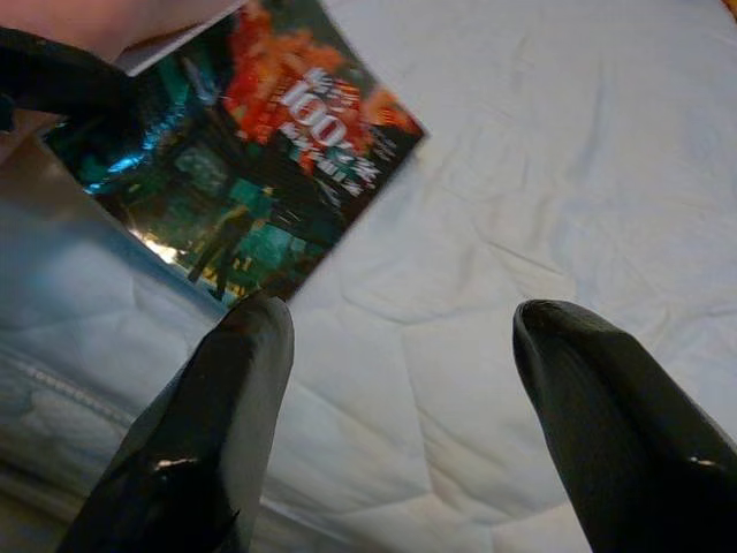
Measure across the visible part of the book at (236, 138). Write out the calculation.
Actual span ≈ 14.1 cm
Endpoints: (167, 54), (329, 250)
Apparent span = √((329 − 167)² + (250 − 54)²) = 254 px
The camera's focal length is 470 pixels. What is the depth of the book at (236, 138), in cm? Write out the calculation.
Depth = focal length × actual span ÷ apparent span = 470 × 14.1 ÷ 254 = 26.1 cm
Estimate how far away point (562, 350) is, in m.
0.080
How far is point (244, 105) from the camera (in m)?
0.279
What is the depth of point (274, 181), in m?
0.281
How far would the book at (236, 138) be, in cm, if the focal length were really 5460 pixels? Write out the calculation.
Depth = focal length × actual span ÷ apparent span = 5460 × 14.1 ÷ 254 = 303.1 cm
